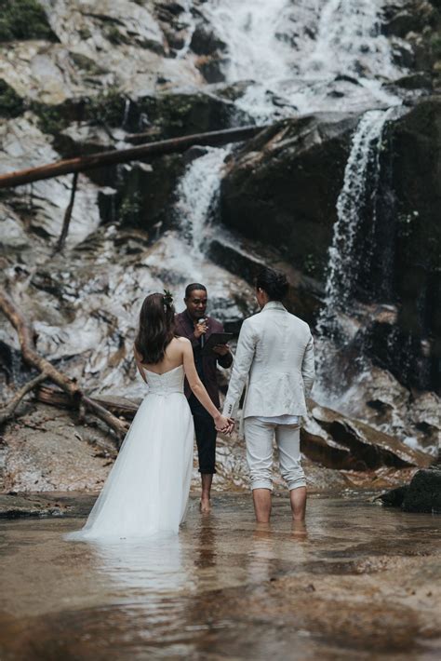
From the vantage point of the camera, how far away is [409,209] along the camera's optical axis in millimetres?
15789

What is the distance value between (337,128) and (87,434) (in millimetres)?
9172

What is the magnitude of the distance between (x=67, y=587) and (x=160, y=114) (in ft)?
62.3

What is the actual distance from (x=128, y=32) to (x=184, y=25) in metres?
2.57

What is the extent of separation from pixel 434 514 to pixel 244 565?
3.48m

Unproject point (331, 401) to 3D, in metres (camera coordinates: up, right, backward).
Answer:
(-1.40, 2.18, -14.71)

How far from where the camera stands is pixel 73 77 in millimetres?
23797

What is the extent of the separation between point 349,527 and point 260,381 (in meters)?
1.27

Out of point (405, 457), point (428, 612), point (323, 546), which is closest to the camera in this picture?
point (428, 612)

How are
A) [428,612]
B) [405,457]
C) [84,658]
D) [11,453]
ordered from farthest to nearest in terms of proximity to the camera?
1. [405,457]
2. [11,453]
3. [428,612]
4. [84,658]

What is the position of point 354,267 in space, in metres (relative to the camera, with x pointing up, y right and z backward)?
(1.36, 2.89, -16.23)

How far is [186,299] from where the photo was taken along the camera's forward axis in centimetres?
733

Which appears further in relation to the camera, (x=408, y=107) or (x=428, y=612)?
(x=408, y=107)

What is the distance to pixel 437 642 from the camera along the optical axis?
2.35 m

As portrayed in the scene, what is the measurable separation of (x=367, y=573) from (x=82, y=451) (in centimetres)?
672

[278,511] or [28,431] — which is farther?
[28,431]

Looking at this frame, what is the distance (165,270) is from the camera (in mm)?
15961

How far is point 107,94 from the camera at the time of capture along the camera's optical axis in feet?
71.5

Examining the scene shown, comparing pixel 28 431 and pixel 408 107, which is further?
pixel 408 107

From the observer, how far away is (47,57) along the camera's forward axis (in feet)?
79.3

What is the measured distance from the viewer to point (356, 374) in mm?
15094

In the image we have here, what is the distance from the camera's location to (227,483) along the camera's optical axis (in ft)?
31.7

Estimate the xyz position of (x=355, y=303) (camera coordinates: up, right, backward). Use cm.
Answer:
(59, 290, -1606)
